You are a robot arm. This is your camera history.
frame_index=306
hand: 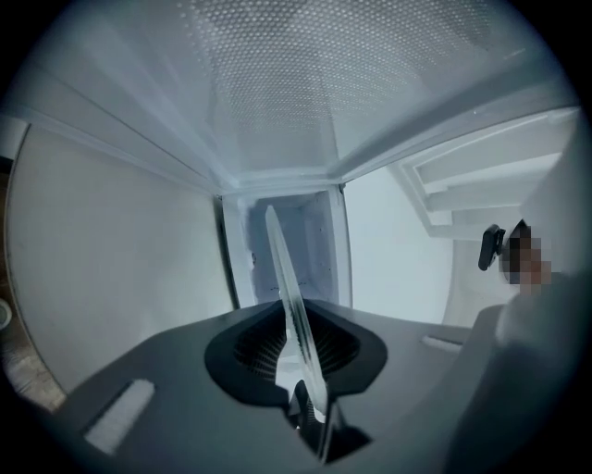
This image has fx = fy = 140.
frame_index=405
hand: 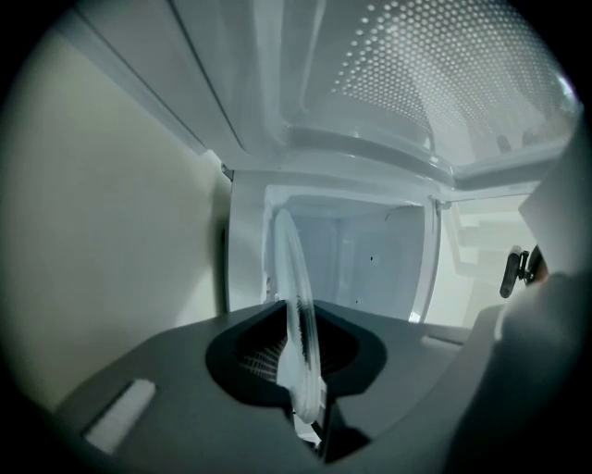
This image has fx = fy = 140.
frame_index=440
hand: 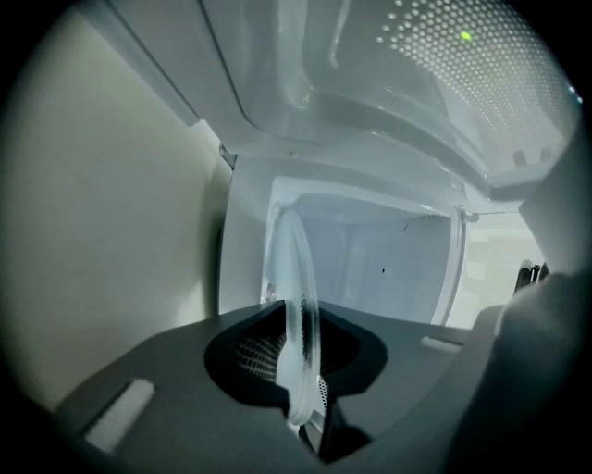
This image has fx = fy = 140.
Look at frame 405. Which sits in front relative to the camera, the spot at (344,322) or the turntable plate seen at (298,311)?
The nearer one is the spot at (344,322).
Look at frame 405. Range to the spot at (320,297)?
Roughly 376 mm from the viewpoint.
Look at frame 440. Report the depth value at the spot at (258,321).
65 mm.
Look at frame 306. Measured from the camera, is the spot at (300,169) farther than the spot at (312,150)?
yep
